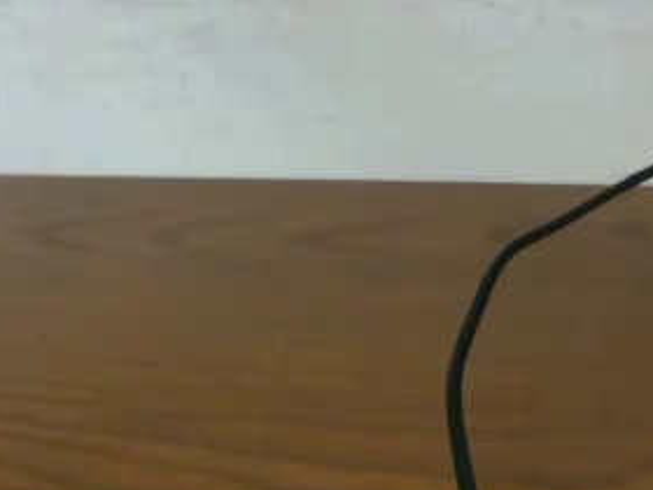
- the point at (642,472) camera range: 307 millimeters
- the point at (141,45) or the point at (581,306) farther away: the point at (141,45)
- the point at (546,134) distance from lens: 581 millimeters
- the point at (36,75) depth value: 634 millimeters
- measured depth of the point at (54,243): 563 millimeters
